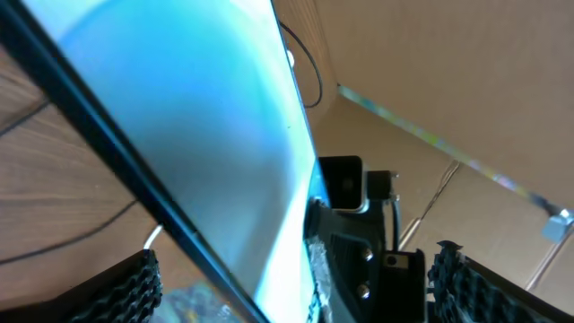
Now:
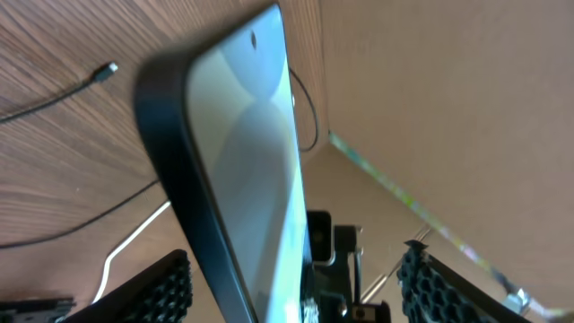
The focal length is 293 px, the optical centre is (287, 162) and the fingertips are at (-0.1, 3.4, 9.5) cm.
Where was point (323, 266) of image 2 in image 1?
[350, 212]
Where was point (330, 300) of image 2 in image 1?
[350, 242]
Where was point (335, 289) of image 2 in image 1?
[357, 232]
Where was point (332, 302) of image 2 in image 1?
[354, 246]
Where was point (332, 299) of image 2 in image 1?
[353, 242]
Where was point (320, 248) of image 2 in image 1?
[349, 195]
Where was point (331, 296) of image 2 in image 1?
[350, 239]
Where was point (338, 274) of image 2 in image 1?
[369, 222]
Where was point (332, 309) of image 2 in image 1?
[354, 254]
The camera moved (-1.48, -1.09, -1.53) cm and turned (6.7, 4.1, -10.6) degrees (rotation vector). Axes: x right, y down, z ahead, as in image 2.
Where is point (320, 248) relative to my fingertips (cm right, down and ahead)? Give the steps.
In image 1: (349, 195)
Lens distortion: small
Without the rotation = (349, 195) rotated by (-6.7, -4.1, 10.6) degrees = (318, 239)
Parallax in y = 239 − 248 = -9 px, too small to triangulate
Depth by eye ≈ 22.7 cm
Right of the camera = (x − centre x) × depth ÷ focal length = (320 − 287) × 22.7 ÷ 293 = 2.6 cm
Down from the camera = (y − centre y) × depth ÷ focal length = (248 − 162) × 22.7 ÷ 293 = 6.7 cm
Offset = (right, down, depth) − fingertips = (2.6, 6.7, 22.7) − (-0.1, 3.4, 9.5) = (2.7, 3.3, 13.2) cm
Between the fingers? no
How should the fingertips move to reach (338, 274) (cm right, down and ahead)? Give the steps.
In image 1: (369, 222)
Lens distortion: small
Without the rotation = (369, 222) rotated by (-6.7, -4.1, 10.6) degrees = (334, 270)
Parallax in x = 334 − 338 = -4 px, too small to triangulate
Depth by eye ≈ 22.1 cm
Right of the camera ≈ 3.9 cm
Down from the camera ≈ 8.6 cm
Offset = (right, down, depth) − fingertips = (3.9, 8.6, 22.1) − (-0.1, 3.4, 9.5) = (4.0, 5.2, 12.6) cm
Between the fingers? no
